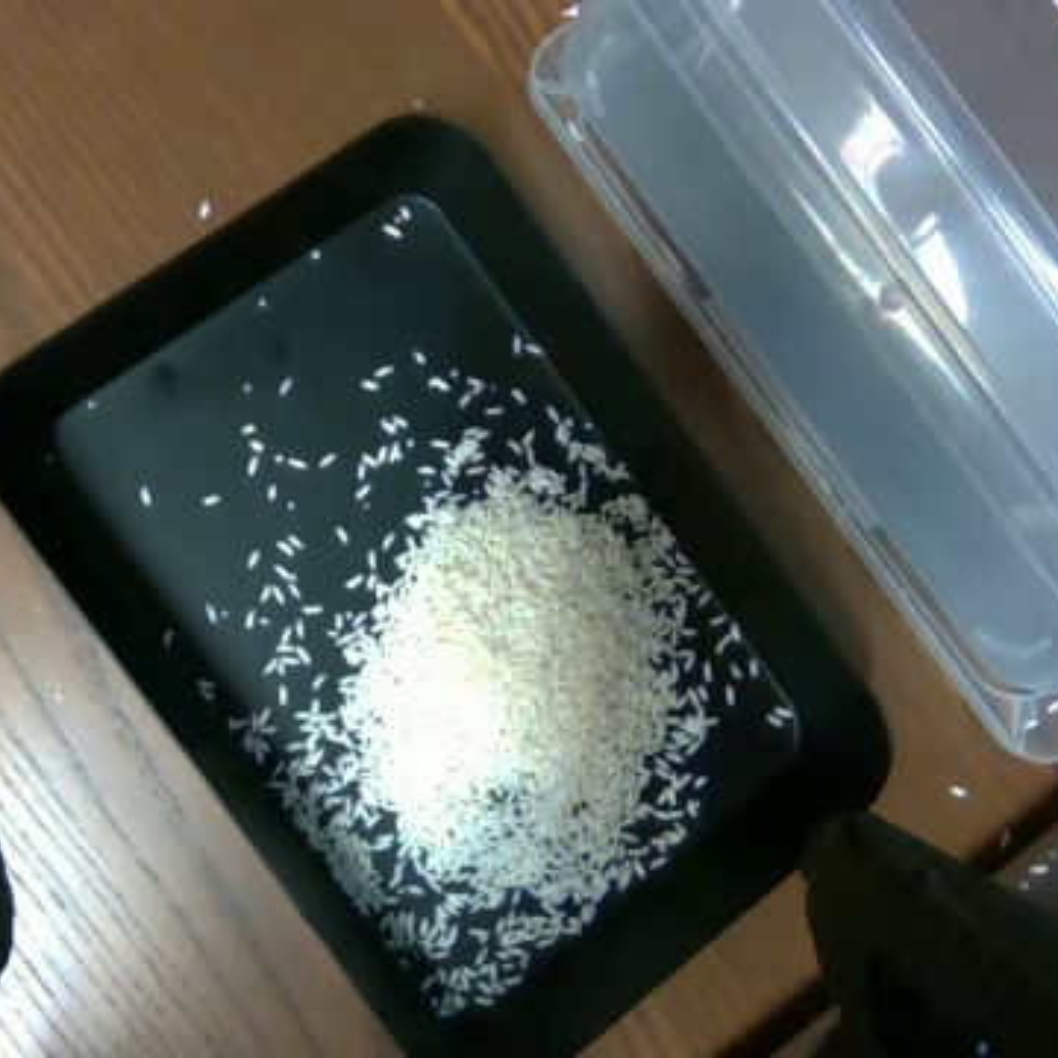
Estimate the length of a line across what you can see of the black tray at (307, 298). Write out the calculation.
Real span ~ 28.7 cm
Edge pixels: (190, 250), (690, 955)
Apparent span = sqrt((690 - 190)**2 + (955 - 250)**2) = 864 px
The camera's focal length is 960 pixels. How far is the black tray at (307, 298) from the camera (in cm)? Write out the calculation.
Depth = focal length * real span / apparent span = 960 * 28.7 / 864 = 31.9 cm
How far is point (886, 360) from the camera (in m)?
0.285
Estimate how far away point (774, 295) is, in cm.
31.7
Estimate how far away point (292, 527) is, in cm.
32.6
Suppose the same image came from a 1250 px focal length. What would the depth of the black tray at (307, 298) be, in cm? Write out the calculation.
Depth = focal length * real span / apparent span = 1250 * 28.7 / 864 = 41.5 cm
